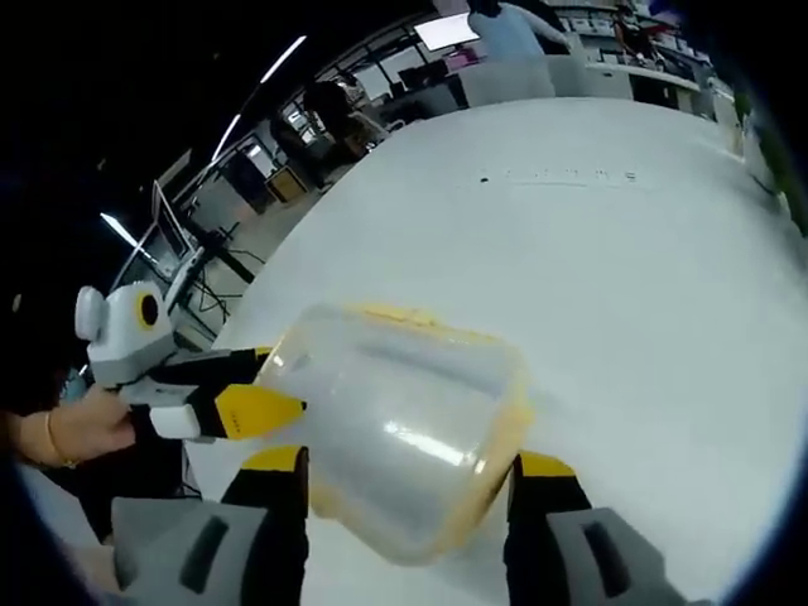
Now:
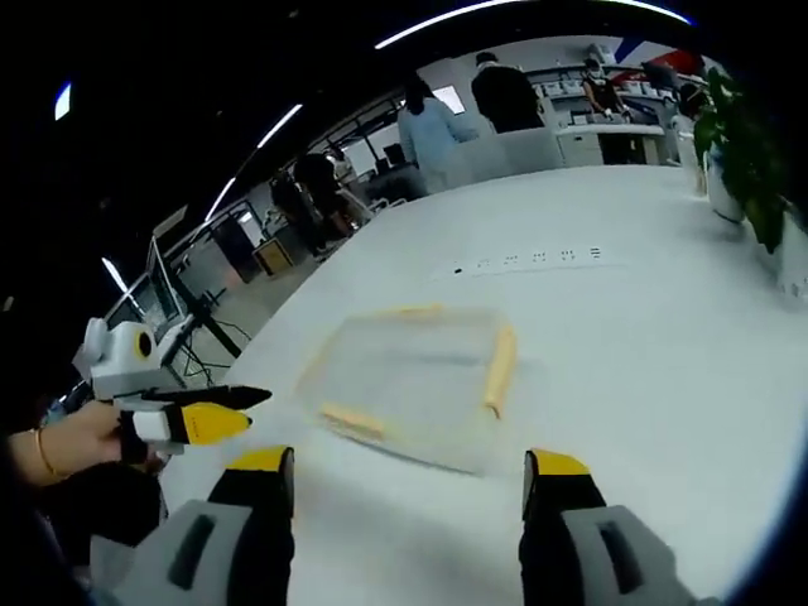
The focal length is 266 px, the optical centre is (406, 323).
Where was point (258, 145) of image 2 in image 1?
[261, 81]
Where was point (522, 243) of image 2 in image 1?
[551, 159]
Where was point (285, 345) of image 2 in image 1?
[300, 263]
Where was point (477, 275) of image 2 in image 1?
[505, 185]
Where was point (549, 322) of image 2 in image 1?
[583, 238]
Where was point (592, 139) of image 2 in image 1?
[623, 78]
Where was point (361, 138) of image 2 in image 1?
[373, 64]
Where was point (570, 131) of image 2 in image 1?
[599, 67]
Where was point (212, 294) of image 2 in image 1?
[225, 230]
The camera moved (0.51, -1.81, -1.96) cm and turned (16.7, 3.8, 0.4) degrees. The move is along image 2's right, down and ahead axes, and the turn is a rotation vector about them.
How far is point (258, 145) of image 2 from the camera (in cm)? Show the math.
In image 1: (261, 81)
Lens distortion: too large to triangulate
Depth by eye ≈ 336.8 cm
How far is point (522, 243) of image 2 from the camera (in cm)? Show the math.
In image 1: (551, 159)
Lens distortion: too large to triangulate
Depth by eye ≈ 39.0 cm
